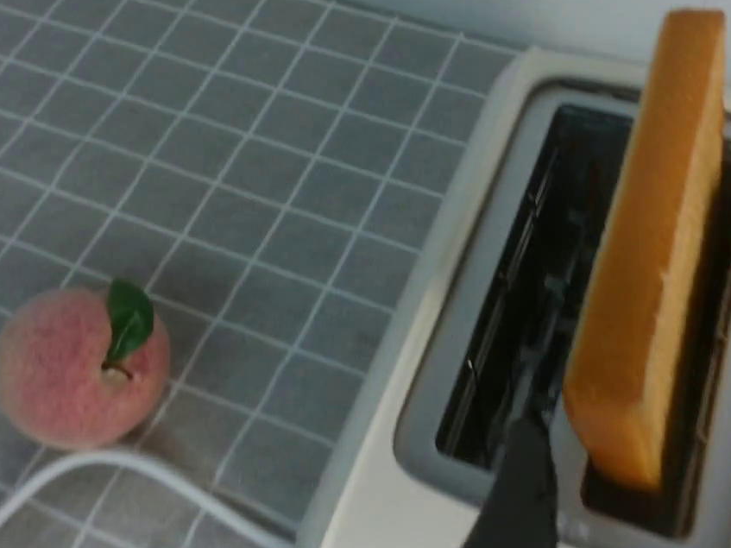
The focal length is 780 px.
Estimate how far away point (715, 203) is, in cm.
25.4
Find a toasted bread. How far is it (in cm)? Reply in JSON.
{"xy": [654, 248], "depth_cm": 18.9}
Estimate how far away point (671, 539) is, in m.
0.207
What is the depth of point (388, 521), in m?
0.214
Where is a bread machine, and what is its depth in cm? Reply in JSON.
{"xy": [420, 446], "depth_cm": 22.6}
